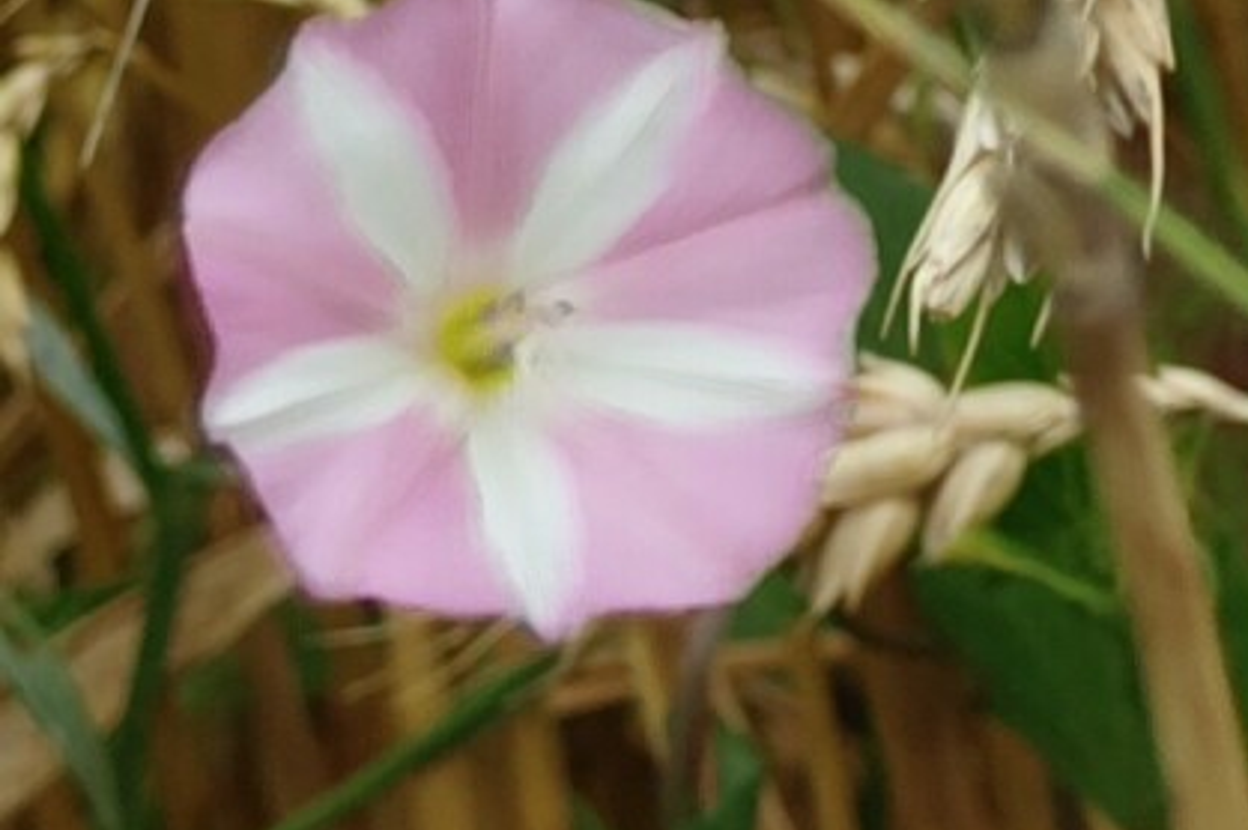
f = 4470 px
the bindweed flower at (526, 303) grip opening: 2.6 centimeters.
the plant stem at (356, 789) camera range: 24.0 centimeters.
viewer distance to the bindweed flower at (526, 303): 17.9 centimeters.
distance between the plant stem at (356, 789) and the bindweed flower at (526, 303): 6.9 centimeters.
